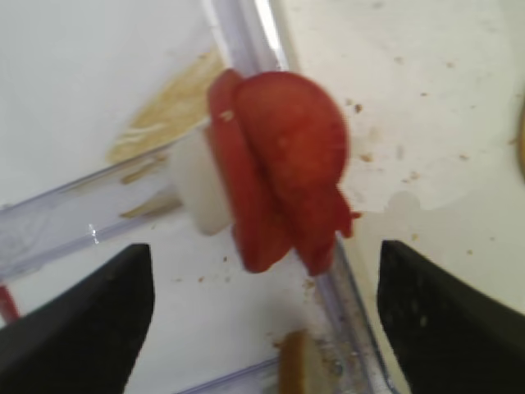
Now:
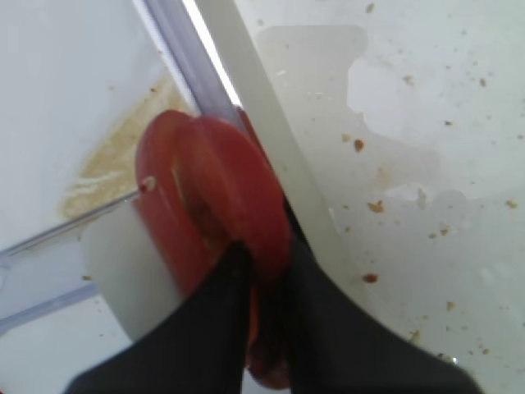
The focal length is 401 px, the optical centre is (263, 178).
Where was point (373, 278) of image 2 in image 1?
[358, 215]
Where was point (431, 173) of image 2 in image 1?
[408, 132]
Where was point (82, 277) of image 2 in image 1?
[119, 215]
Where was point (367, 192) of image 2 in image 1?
[361, 146]
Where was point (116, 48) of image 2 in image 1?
[173, 21]
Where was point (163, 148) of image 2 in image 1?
[231, 93]
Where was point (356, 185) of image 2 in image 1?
[354, 140]
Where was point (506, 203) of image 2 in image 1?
[460, 156]
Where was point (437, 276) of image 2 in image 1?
[409, 213]
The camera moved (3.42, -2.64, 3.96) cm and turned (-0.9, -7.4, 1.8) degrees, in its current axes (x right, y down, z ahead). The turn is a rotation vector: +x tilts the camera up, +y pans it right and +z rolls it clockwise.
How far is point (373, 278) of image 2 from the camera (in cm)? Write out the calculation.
Match in image 1: (358, 215)
Lens distortion: small
Corrected for the turn = (358, 215) rotated by (0.9, 7.4, -1.8) degrees = (416, 206)
Disparity in y = 206 - 278 = -72 px
Pixels from centre = 206 - 178 = 28 px
Depth = (focal length · move down - pixels from centre · move ahead) / disparity = (401 · (-2.64) - 28 · 3.96) / (-72) = (-1058.64 - 110.88) / (-72) = -1169.52 / (-72) = 16.2 cm
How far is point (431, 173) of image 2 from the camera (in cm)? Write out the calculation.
Match in image 1: (408, 132)
Lens distortion: small
Corrected for the turn = (408, 132) rotated by (0.9, 7.4, -1.8) degrees = (468, 117)
Disparity in y = 117 - 173 = -56 px
Pixels from centre = 117 - 178 = -61 px
Depth = (focal length · move down - pixels from centre · move ahead) / disparity = (401 · (-2.64) - (-61) · 3.96) / (-56) = (-1058.64 - (-241.56)) / (-56) = -817.08 / (-56) = 14.6 cm
